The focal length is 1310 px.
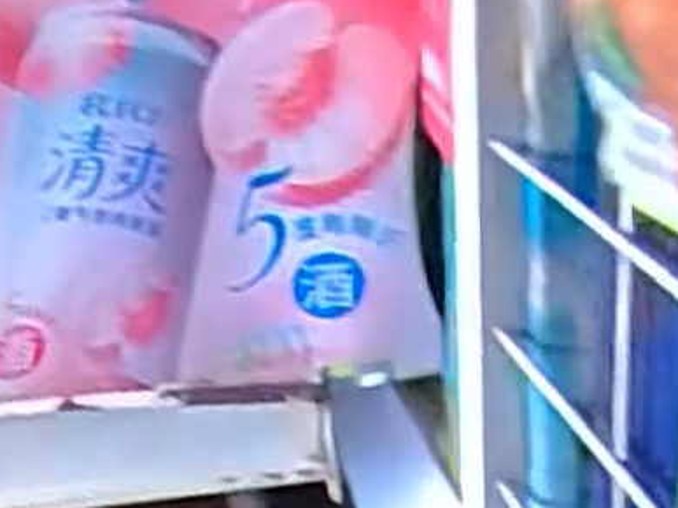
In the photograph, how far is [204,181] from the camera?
0.386m

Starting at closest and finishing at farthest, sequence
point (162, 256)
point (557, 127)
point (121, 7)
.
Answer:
point (557, 127), point (121, 7), point (162, 256)

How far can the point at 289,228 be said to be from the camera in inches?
15.64

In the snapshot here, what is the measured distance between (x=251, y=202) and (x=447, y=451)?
125 millimetres

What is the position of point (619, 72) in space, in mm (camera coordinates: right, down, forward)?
(40, -26, 192)

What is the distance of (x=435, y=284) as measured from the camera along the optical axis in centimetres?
41.0

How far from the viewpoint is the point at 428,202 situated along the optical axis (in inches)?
15.41

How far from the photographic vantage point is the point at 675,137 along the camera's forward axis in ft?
0.606

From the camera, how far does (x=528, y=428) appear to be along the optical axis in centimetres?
34.4

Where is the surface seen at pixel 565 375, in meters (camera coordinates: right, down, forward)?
(0.055, 0.030, 0.333)

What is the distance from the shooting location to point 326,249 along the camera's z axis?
15.82 inches

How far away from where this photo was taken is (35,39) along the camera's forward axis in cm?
35.8

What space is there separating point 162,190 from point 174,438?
8.0 cm

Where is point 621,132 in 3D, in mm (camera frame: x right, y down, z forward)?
(43, -19, 206)

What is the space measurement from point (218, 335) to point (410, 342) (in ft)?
0.198

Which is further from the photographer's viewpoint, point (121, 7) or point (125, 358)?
point (125, 358)

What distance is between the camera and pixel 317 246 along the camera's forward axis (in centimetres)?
40.0

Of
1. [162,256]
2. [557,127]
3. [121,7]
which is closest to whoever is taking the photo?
[557,127]

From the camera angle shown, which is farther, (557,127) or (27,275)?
(27,275)

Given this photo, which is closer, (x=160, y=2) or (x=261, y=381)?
(x=160, y=2)

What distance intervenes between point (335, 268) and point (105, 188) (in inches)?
2.94

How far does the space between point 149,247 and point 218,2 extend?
3.10 inches

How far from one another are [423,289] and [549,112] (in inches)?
4.51
